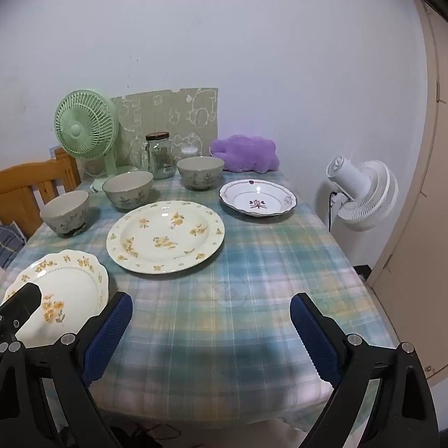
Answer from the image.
If the image were flipped so that up becomes down, which side of the green fan at x=87, y=122 would the purple plush toy be on, left or right? Answer in JSON.
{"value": "right"}
Consider two claims. First: the purple plush toy is farther from the lens than the green fan at x=87, y=122. Second: the green fan at x=87, y=122 is farther from the lens than the purple plush toy. Which one is wrong, the first claim or the second claim? Answer in JSON.
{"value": "the second claim"}
If the purple plush toy and the white fan at x=368, y=187 were packed in a box in reverse order from how the photo shows them, which side would the white fan at x=368, y=187 be on, left or right? Answer in JSON.
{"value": "left"}
In a left-right flipped copy of this picture, which side would the white fan at x=368, y=187 be on relative to the green fan at x=87, y=122, right or left? Answer in JSON.
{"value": "left"}
If the only one of the green fan at x=87, y=122 and the purple plush toy left unmoved is the one nearest the lens, is the purple plush toy left unmoved? Answer in JSON.
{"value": "no"}
